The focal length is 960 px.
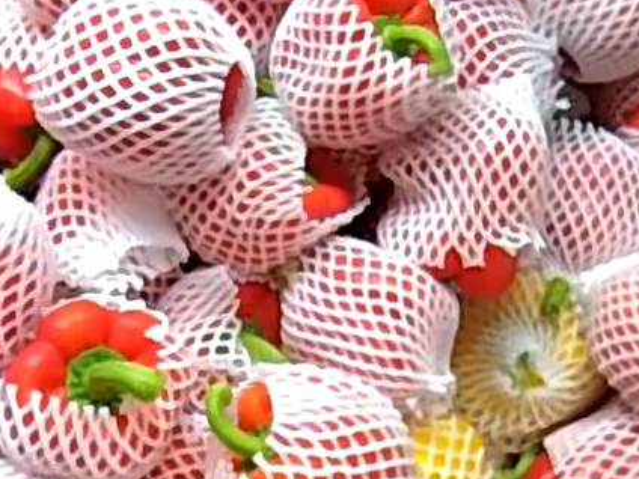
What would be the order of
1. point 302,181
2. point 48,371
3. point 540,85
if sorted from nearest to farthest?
point 48,371
point 302,181
point 540,85

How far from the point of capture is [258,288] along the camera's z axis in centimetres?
56.6

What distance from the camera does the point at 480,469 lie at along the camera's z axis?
21.38 inches

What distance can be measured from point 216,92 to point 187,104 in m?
0.02

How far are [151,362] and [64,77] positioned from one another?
0.15 metres

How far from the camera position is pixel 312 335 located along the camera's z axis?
1.730ft

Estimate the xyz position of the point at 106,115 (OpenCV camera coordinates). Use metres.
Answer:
(-0.106, -0.062, 0.481)

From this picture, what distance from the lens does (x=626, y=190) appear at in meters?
0.61

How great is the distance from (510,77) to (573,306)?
147 millimetres

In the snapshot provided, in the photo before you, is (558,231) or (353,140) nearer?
(353,140)

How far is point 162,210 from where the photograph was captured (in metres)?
0.55

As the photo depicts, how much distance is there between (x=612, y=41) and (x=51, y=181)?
0.34m

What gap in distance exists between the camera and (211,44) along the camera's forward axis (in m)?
0.49

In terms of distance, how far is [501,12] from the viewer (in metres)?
0.60

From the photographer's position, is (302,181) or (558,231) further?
(558,231)

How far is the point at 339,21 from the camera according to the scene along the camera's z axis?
1.662 ft

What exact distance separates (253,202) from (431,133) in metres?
0.12

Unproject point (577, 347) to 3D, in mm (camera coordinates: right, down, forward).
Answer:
(160, 67, 591)

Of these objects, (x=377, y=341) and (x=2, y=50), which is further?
(x=2, y=50)

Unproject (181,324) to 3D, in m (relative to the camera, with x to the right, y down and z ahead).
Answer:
(-0.077, 0.048, 0.541)

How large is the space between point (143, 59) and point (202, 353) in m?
0.16

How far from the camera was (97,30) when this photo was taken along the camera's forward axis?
49.0 centimetres

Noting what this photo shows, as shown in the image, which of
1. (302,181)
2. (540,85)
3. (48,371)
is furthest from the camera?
(540,85)
